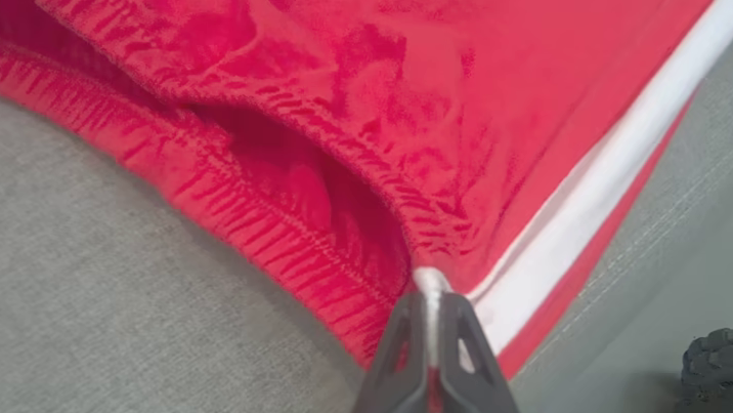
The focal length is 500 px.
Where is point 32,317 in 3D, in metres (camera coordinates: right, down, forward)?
(-0.081, 0.027, 0.134)

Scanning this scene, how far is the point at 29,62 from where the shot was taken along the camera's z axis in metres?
0.15

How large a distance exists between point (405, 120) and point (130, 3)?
0.259ft

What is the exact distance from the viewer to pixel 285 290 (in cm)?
14.8

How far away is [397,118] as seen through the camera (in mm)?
146

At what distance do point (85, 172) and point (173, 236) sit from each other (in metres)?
0.03

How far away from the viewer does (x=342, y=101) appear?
14.5 centimetres

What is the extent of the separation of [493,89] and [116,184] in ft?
0.37

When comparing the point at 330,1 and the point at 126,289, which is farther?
the point at 330,1

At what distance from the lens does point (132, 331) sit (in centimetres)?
13.7

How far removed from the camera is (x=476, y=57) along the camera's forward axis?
16.4 cm

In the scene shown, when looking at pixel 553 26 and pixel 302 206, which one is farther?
pixel 553 26

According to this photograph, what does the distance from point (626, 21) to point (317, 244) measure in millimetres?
141

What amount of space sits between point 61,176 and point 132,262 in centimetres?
3.1

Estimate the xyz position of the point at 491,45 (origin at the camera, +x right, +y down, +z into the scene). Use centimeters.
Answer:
(4.1, -5.3, 16.7)

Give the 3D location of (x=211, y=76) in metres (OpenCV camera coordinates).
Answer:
(-0.040, -0.034, 0.143)

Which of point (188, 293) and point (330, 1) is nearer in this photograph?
point (188, 293)

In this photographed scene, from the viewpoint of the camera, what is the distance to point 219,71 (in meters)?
0.14

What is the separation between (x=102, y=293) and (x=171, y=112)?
0.164 ft

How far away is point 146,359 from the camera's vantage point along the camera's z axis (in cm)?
13.5

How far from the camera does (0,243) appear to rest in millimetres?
139
